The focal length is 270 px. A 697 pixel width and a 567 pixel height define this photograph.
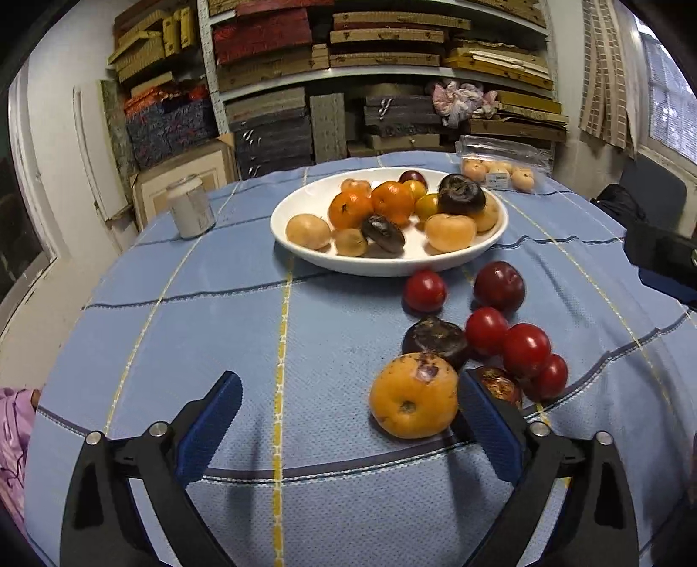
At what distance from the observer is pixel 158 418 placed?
142 mm

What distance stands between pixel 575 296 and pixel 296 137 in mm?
1313

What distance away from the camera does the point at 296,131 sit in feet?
3.653

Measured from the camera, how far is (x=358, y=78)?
1.008 meters

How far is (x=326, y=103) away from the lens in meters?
1.045

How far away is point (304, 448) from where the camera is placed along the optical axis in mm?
130

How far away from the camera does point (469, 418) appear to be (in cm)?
9.4

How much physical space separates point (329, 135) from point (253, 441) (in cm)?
135.3

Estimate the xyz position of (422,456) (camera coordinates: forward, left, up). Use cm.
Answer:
(12.0, -3.8, -8.4)

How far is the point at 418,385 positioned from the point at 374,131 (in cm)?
136.4

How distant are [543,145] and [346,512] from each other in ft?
6.002

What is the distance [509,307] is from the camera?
16.3 cm

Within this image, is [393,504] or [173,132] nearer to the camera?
[393,504]

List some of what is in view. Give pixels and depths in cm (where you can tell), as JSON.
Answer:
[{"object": "white oval plate", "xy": [279, 227], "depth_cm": 25.7}, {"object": "dark red plum", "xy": [499, 286], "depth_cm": 16.4}, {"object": "blemished orange fruit", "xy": [414, 397], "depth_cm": 10.9}, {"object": "purple cloth", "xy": [13, 436]}, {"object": "grey-white tin", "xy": [190, 212], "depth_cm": 32.9}]

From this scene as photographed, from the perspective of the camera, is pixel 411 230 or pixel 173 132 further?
pixel 173 132

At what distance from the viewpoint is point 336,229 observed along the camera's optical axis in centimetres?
26.0

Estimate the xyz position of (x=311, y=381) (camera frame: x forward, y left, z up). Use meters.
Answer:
(0.163, 0.024, -0.053)

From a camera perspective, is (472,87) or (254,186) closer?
(254,186)
